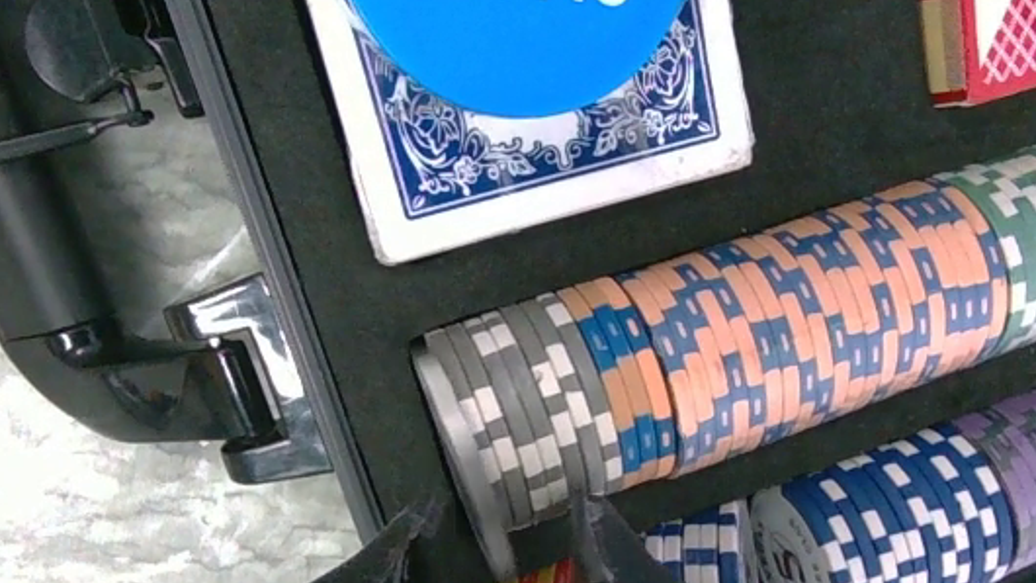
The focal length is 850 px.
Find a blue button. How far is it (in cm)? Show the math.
Location: (522, 22)
Endpoints: (366, 28), (669, 28)
Span in pixels = 669 - 366 = 303 px
Physical span ≈ 4.2 cm
Depth = focal length * physical span / span in pixels = 850 * 4.2 / 303 = 11.8 cm
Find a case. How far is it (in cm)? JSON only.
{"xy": [851, 126], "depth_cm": 15.6}
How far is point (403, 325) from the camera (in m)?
0.144
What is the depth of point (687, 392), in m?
0.143
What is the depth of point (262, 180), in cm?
13.2
